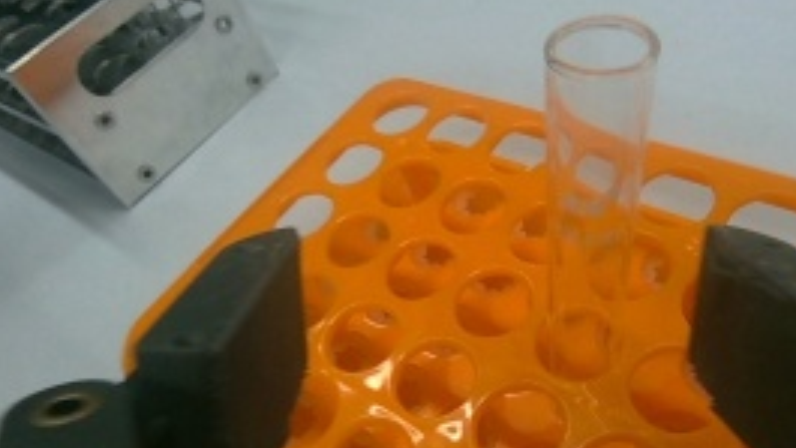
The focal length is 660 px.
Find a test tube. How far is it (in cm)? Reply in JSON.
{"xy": [602, 49], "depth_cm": 9.0}
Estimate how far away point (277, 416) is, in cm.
8.6
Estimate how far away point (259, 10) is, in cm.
37.6
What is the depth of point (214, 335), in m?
0.071
